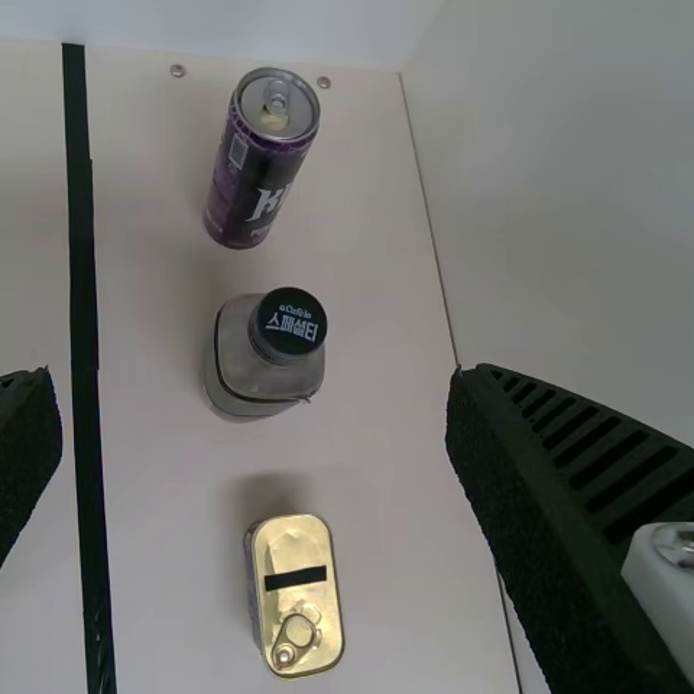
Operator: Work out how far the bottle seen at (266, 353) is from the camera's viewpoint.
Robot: Approximately 11.7 inches.
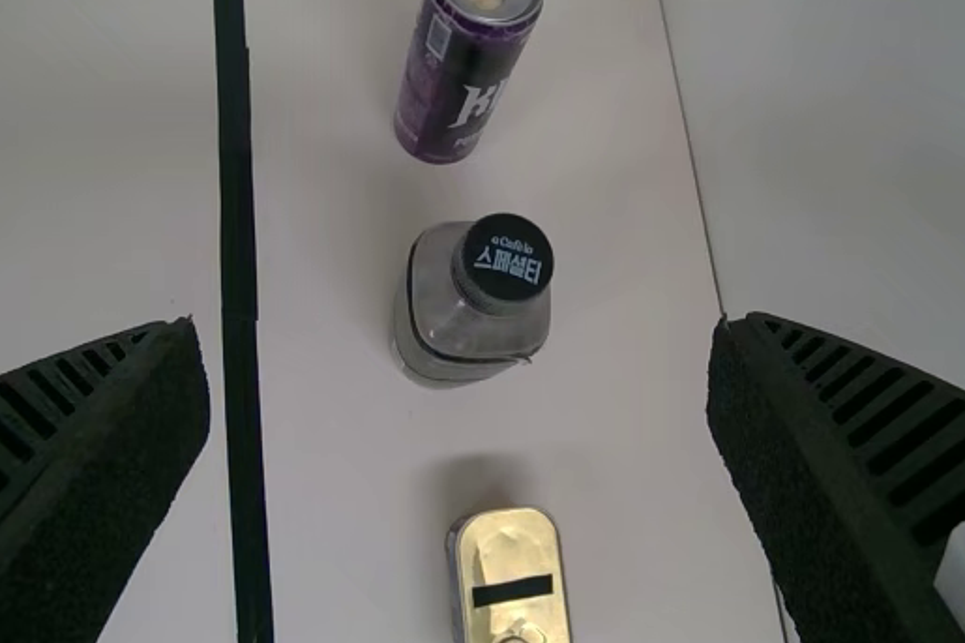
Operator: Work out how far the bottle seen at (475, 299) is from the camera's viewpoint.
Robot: Approximately 11.7 inches.
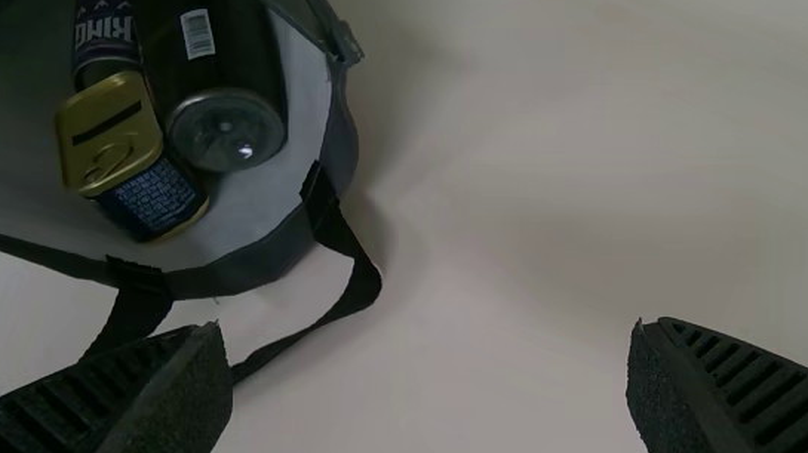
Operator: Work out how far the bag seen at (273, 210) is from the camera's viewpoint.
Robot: Approximately 13.0 inches.
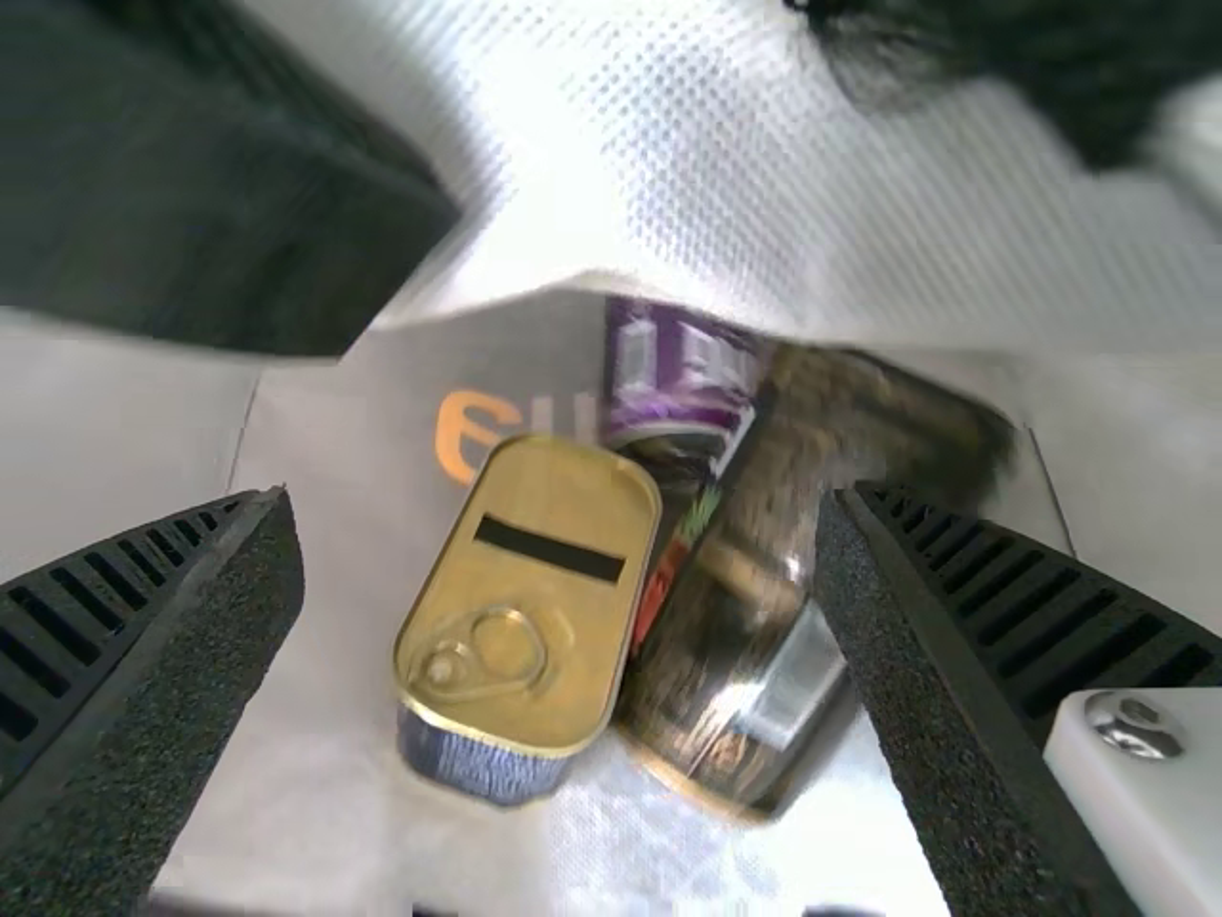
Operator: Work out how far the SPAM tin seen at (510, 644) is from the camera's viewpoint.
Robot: Approximately 8.1 inches.
